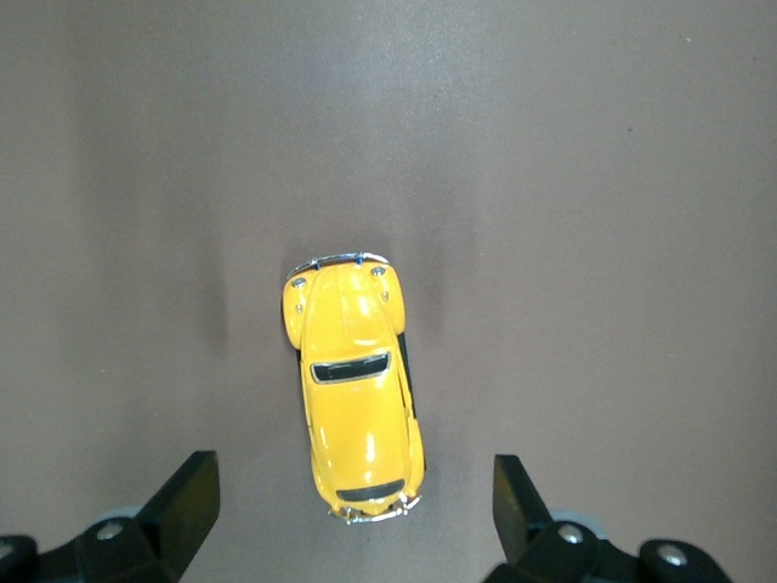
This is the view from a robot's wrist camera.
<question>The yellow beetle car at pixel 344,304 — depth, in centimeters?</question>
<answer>17.6 centimeters.</answer>
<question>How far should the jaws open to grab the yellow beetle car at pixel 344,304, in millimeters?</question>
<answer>Around 41 millimeters across.</answer>
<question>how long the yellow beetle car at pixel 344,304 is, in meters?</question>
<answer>Best guess, 0.108 meters.</answer>
